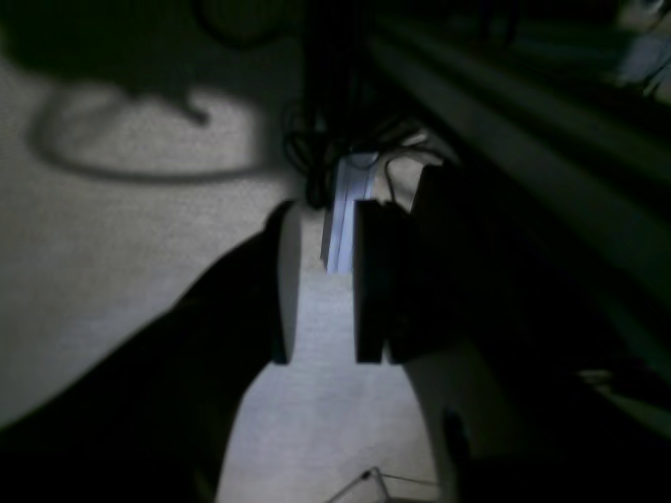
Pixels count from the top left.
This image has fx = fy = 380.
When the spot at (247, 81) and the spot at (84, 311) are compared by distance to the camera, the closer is the spot at (247, 81).
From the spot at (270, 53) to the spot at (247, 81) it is 1.6 inches.
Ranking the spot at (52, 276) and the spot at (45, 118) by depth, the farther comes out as the spot at (52, 276).
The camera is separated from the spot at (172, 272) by 22.5 inches.
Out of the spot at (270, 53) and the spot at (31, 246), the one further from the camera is the spot at (31, 246).
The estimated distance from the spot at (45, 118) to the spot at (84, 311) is 12.0 inches.
